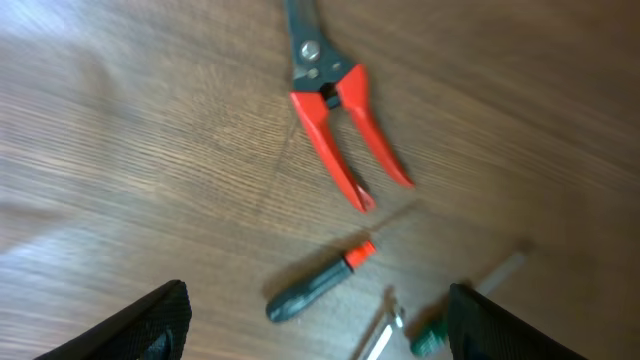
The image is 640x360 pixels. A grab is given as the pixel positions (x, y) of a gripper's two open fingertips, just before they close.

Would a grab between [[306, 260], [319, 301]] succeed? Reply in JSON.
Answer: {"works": true}

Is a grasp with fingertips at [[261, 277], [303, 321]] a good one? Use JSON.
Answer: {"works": true}

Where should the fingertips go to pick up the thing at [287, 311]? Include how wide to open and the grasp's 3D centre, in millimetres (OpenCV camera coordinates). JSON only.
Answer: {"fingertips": [[306, 258], [332, 293]], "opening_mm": 39, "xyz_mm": [2, 77, 256]}

